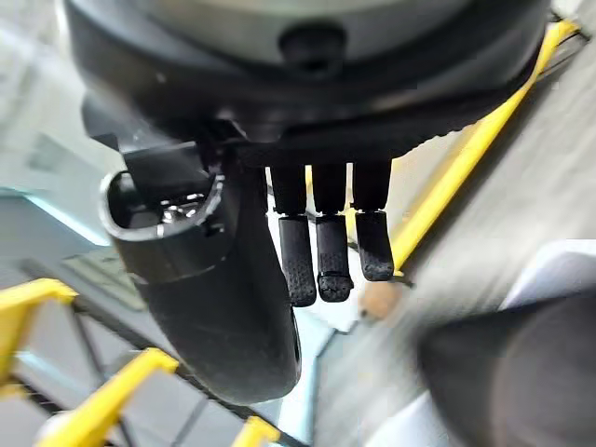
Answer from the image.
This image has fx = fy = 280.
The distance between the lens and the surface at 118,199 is 6 cm.
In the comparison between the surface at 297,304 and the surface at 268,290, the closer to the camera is the surface at 268,290.
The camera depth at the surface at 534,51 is 5 cm.
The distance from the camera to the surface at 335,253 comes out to 14 cm.
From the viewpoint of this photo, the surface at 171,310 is 6 cm away.
